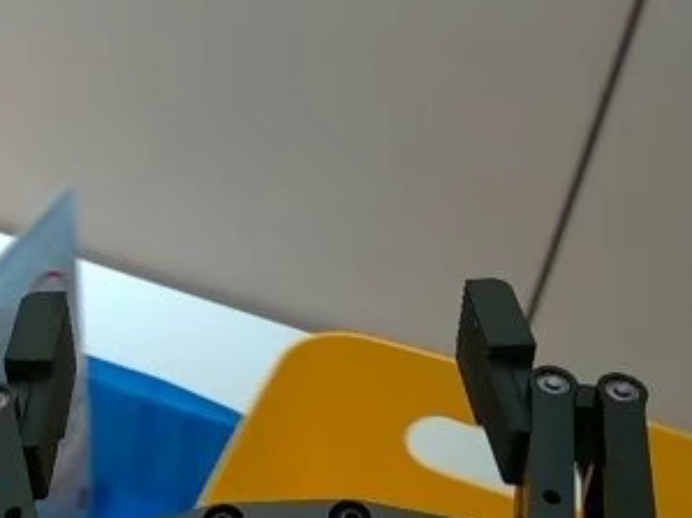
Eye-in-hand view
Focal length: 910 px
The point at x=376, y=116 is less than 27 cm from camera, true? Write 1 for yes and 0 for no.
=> 0
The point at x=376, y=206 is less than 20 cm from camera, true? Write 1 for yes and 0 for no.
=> 0
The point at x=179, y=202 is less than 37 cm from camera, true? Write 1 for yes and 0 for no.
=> 0
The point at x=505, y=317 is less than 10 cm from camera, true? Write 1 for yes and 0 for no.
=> 0
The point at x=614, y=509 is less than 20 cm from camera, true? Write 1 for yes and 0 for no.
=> 1
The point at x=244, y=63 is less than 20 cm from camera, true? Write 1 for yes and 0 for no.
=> 0
